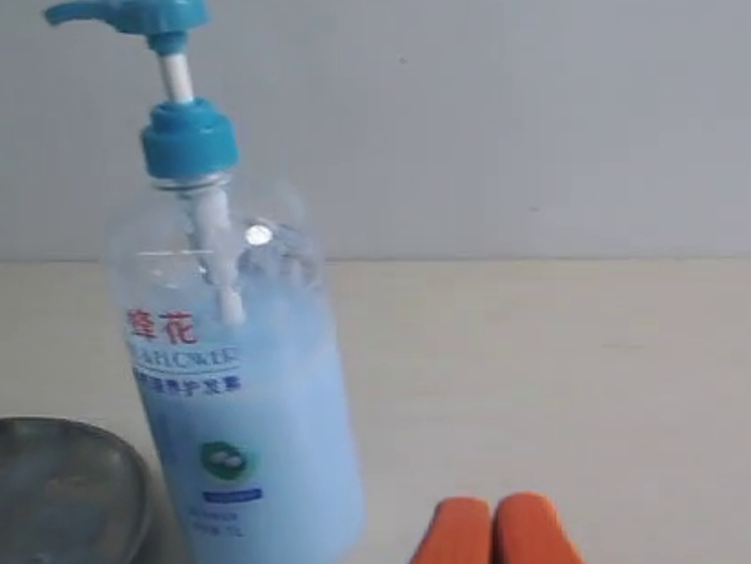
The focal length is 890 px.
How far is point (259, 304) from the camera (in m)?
0.354
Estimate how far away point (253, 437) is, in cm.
37.1
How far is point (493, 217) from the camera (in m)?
0.706
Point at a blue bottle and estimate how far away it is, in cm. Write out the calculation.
Location: (237, 444)
Opposite edges: (122, 309), (323, 259)
Size in the image = √((323 - 122)² + (309 - 259)²) = 207 px
Physical size ≈ 8.2 cm
Distance = focal length · physical size / size in the image = 890 · 8.2 / 207 = 35.3 cm
